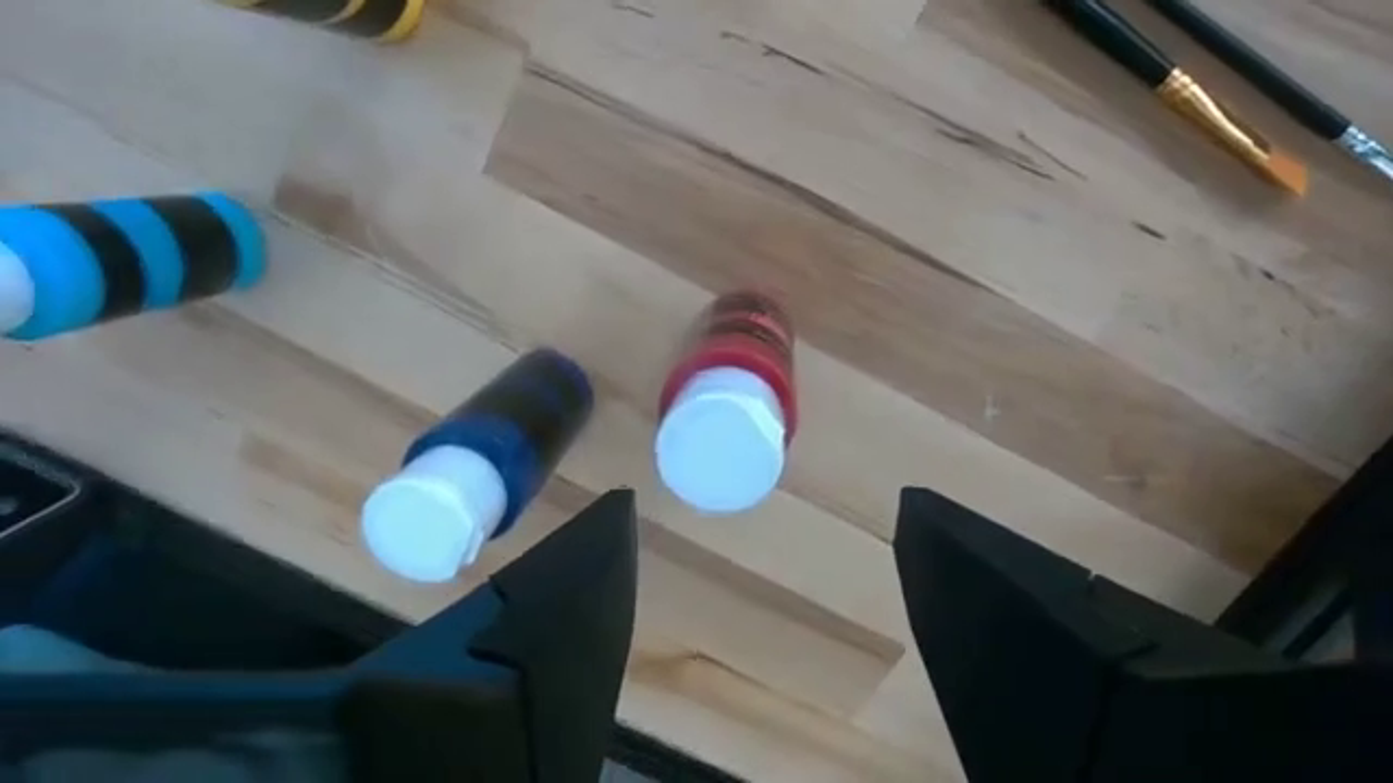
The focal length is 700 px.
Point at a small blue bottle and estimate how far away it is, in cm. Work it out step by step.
Pixel: (482, 460)
Opposite edges: (441, 425), (524, 508)
Size in pixels = √((524 - 441)² + (508 - 425)²) = 117 px
Actual size ≈ 3.0 cm
Depth = focal length · actual size / size in pixels = 700 · 3.0 / 117 = 17.9 cm
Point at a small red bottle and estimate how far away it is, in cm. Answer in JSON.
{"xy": [728, 403], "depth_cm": 14.4}
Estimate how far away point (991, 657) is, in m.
0.07
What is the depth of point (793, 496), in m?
0.26
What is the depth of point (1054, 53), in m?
0.20
